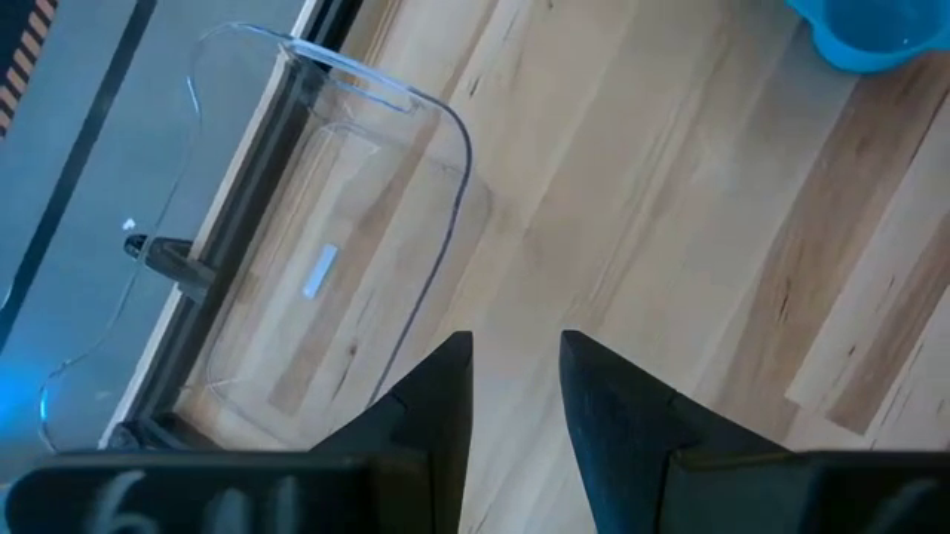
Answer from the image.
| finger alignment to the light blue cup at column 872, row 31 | Right: 21.4 cm and up: 9.1 cm |
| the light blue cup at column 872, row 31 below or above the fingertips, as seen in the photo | Above |
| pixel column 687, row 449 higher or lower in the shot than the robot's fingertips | Lower |
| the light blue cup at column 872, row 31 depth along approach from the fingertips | 20.6 cm |
